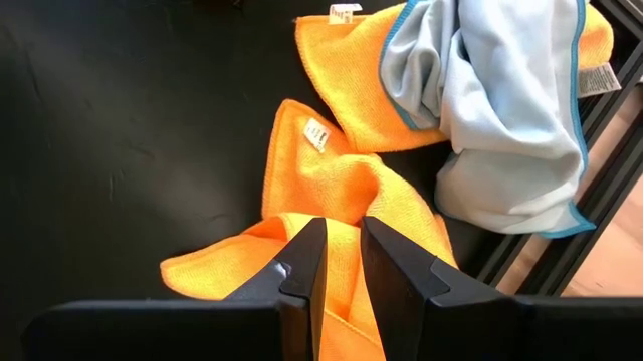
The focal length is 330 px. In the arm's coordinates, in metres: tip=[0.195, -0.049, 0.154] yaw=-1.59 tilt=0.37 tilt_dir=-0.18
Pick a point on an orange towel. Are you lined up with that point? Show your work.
Orange towel: at (342, 233)
Going straight down, the gripper lands at: (324, 206)
Gap right in the image ≈ 0.011 m
Gap up in the image ≈ -0.018 m
Image right, in the arm's axes = (cos(yaw), sin(yaw)) = (cos(-1.59), sin(-1.59)) = (-0.019, -1.000)
Image up, in the arm's axes = (-sin(yaw), cos(yaw)) = (1.000, -0.019)
Move = gap right × image right + gap up × image up = 0.011 × (-0.019, -1.000) + (-0.018) × (1.000, -0.019) = (-0.018, -0.011) m
New position = tip + move = (0.195, -0.049) + (-0.018, -0.011) = (0.177, -0.060) m
Distance to move = √((-0.018)² + (-0.011)²) = 0.021 m
Lined up (within 0.02 m)? 0.021 ≥ 0.02, so no
